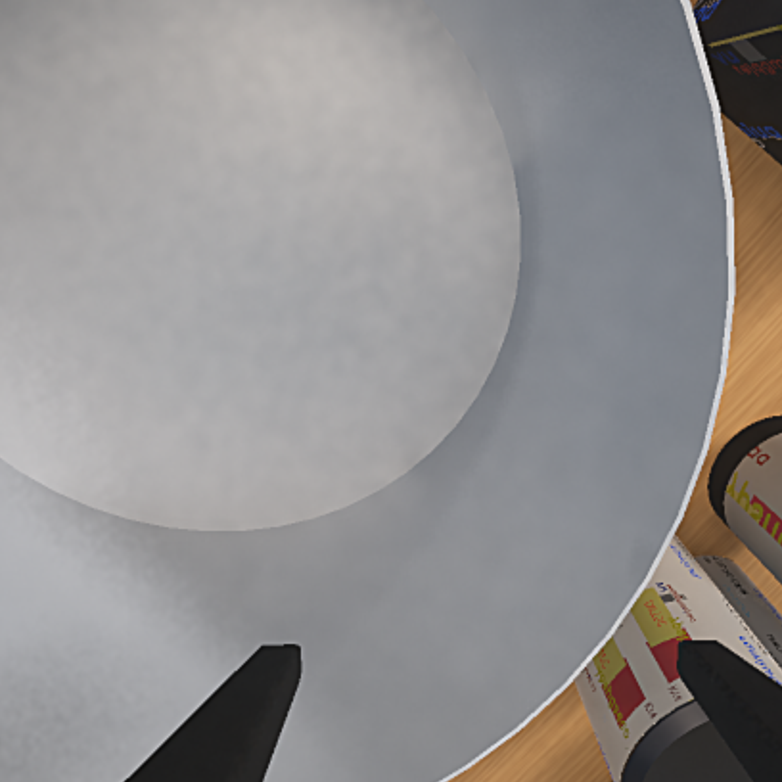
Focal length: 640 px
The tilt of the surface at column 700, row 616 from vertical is 0 degrees.
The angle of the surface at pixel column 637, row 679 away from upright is 0 degrees.
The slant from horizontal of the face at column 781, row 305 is 0 degrees.
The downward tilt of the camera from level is 68 degrees.
